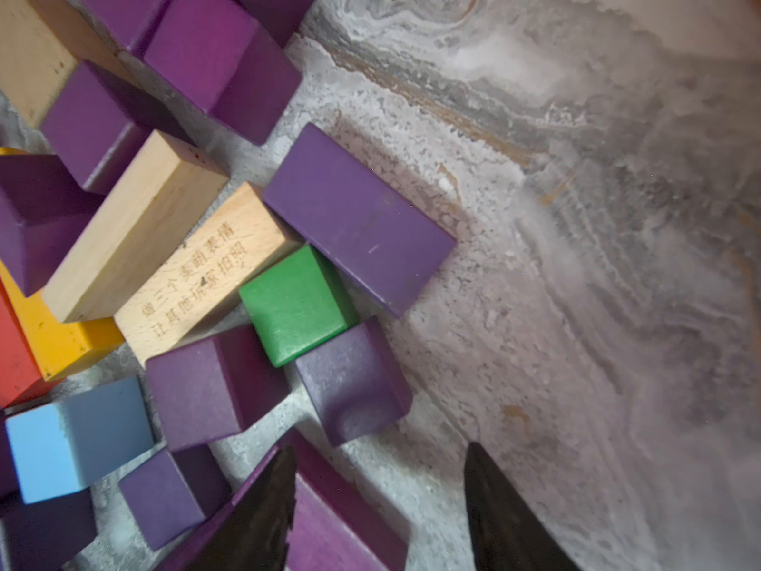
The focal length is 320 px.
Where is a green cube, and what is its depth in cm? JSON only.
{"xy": [297, 303], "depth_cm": 10.7}
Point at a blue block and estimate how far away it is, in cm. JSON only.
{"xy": [76, 434], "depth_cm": 11.4}
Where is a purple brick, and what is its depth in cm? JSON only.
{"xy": [338, 524], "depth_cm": 10.7}
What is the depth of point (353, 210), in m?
0.10
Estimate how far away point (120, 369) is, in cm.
14.3
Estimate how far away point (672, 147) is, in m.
0.10
